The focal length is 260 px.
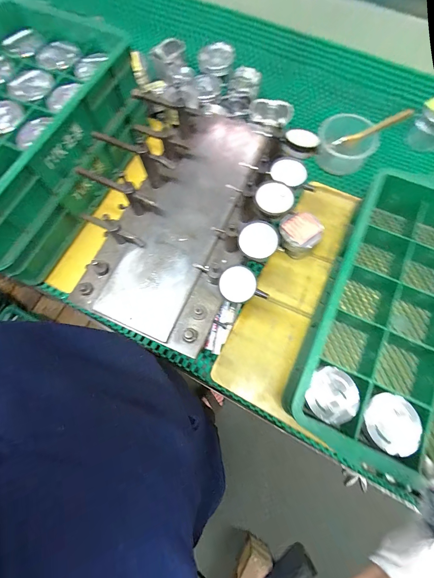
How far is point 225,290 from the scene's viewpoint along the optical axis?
36.7 cm

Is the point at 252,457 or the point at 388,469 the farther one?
the point at 252,457

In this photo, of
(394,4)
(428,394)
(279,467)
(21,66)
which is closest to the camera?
(428,394)

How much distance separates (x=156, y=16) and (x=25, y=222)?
0.884 meters

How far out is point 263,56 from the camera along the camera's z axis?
2.453 ft

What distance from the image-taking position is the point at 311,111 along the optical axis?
70.4cm

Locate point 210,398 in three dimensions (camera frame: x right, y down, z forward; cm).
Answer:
(-2.8, 48.3, 114.3)

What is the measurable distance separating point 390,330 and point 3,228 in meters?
0.683

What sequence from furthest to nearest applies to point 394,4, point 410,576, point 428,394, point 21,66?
point 394,4, point 21,66, point 428,394, point 410,576

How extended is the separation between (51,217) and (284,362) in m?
0.540

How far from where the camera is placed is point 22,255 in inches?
19.14

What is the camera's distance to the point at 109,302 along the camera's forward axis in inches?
15.54

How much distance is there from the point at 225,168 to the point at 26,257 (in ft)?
1.336

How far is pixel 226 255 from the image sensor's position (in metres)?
0.418

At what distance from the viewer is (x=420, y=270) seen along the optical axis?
537mm

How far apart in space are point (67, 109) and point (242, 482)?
56.68 inches

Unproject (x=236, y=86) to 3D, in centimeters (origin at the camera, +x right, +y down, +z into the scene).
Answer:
(4.9, -50.9, 65.5)

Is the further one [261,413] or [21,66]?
[21,66]

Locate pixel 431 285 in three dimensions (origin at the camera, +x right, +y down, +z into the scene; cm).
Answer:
(43.5, -0.6, 52.8)

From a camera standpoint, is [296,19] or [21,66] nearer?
[21,66]

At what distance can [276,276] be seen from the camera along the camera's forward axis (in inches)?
21.83

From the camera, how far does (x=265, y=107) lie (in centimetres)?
63.2

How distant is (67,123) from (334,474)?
1504 millimetres
